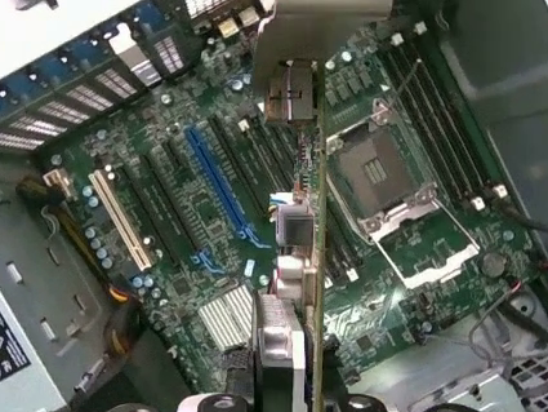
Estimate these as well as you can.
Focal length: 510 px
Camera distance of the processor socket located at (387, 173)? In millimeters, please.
I'd estimate 413 millimeters.
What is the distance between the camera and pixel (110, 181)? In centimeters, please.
It's roughly 39.8 centimeters from the lens.
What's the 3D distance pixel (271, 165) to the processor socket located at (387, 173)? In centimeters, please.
Best guess: 9.4 centimeters.
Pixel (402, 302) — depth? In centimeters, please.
About 42.0 centimeters.
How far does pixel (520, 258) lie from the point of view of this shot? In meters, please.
Estimated at 0.428 meters.
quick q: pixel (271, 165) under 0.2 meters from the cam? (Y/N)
N
